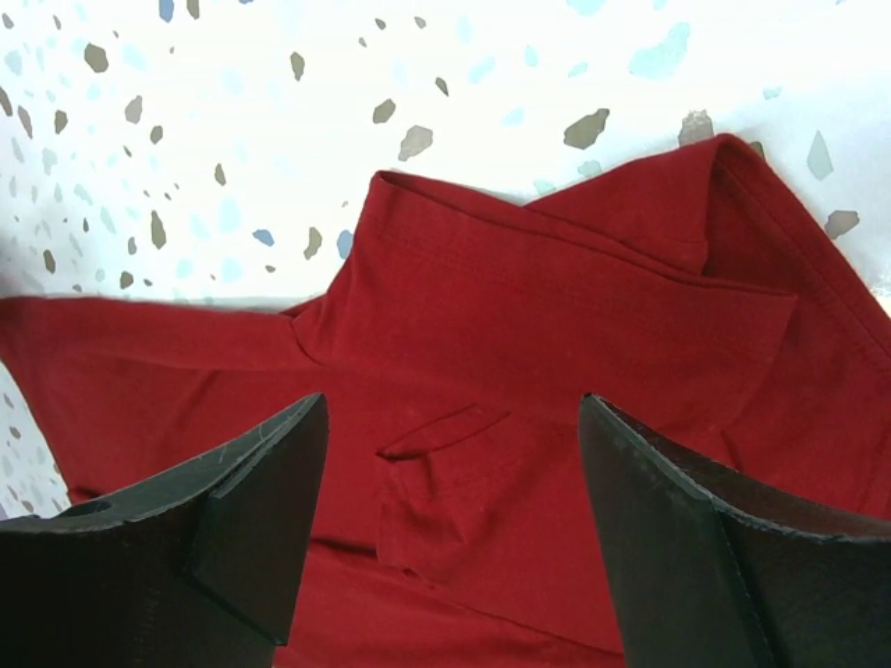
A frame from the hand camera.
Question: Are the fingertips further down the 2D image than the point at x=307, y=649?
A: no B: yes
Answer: A

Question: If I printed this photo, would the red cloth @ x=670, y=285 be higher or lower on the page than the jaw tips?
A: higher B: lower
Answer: A

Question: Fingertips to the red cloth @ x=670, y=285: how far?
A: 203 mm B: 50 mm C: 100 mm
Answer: C

